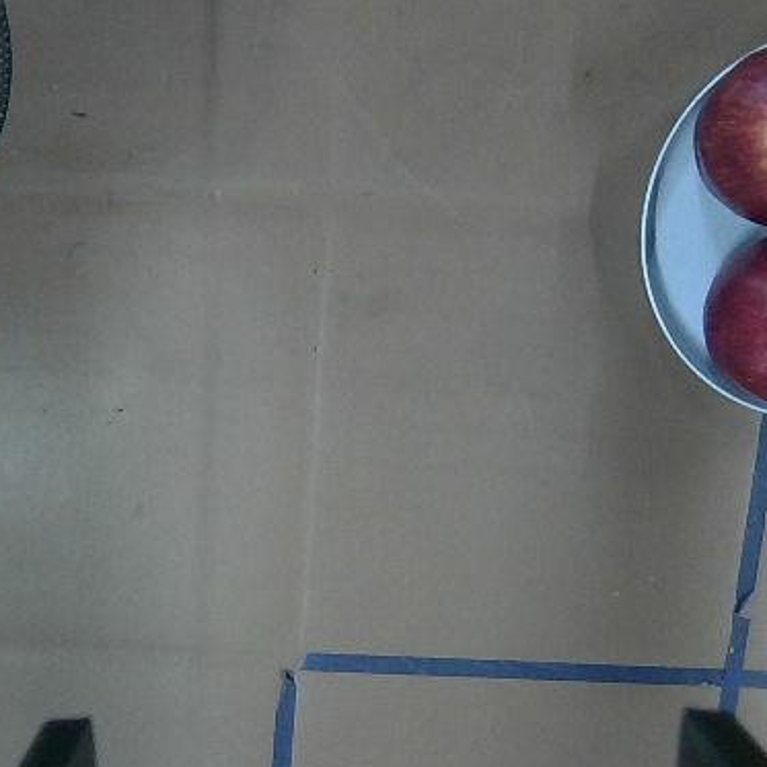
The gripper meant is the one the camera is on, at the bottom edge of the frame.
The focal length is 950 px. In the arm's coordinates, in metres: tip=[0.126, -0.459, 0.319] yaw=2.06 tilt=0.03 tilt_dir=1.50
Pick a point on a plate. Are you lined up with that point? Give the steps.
Plate: pixel (661, 208)
Where the gripper would land: (319, 439)
Error right in the image ≈ 0.166 m
Error up in the image ≈ 0.111 m
Image right, in the arm's axes = (cos(yaw), sin(yaw)) = (cos(2.06), sin(2.06)) = (-0.470, 0.883)
Image up, in the arm's axes = (-sin(yaw), cos(yaw)) = (-0.883, -0.470)
Move = error right * image right + error up * image up = 0.166 * (-0.470, 0.883) + 0.111 * (-0.883, -0.470) = (-0.176, 0.094) m
New position = tip + move = (0.126, -0.459) + (-0.176, 0.094) = (-0.050, -0.365) m
Distance to move = sqrt((-0.176)^2 + 0.094^2) = 0.200 m
Lined up (within 0.02 m)? 0.200 >= 0.02, so no
